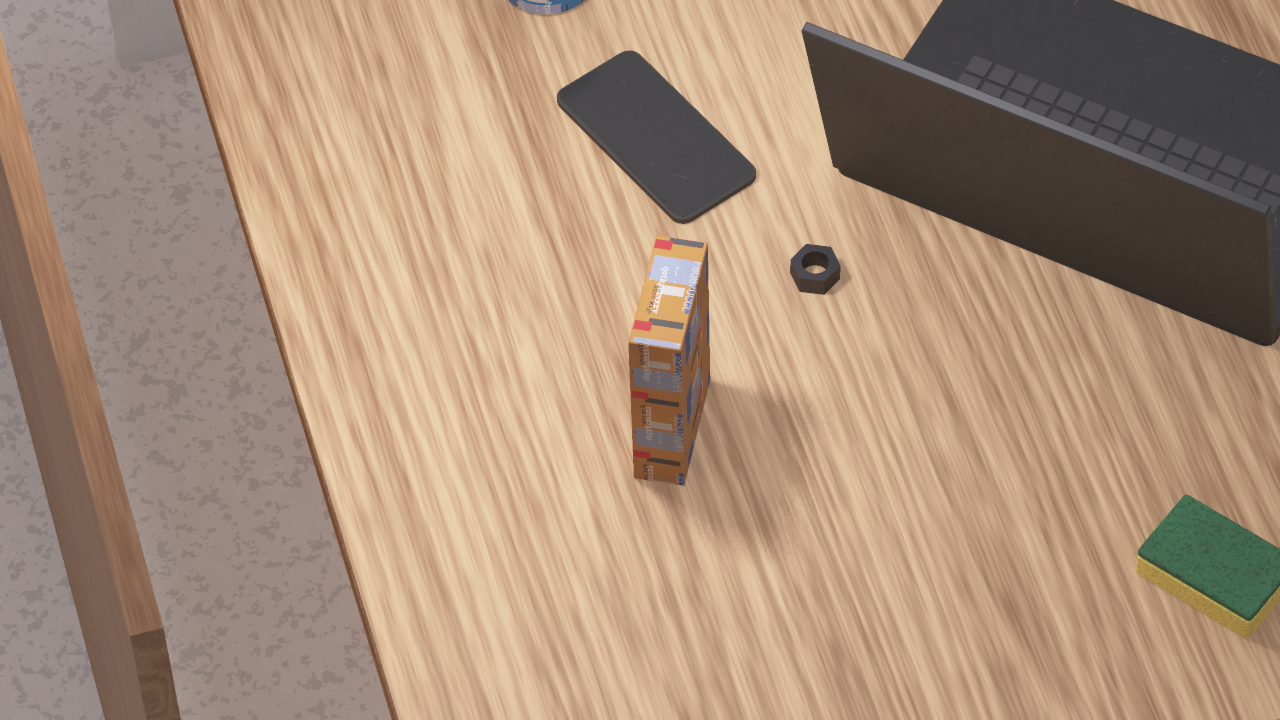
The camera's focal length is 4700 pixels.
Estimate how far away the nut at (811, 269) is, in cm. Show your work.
Actual size ≈ 3.6 cm
Opposite edges: (790, 269), (839, 269)
Apparent size = 839 - 790 = 49 px
Distance from the camera = focal length · actual size / apparent size = 4700 · 3.6 / 49 = 345.3 cm
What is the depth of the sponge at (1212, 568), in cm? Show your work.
Actual size ≈ 6.7 cm
Opposite edges: (1190, 605), (1238, 525)
Apparent size = √((1238 - 1190)² + (605 - 525)²) = 93 px
Distance from the camera = focal length · actual size / apparent size = 4700 · 6.7 / 93 = 338.6 cm
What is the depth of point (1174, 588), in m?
3.267
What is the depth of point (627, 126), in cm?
352.7
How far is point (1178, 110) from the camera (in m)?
3.519
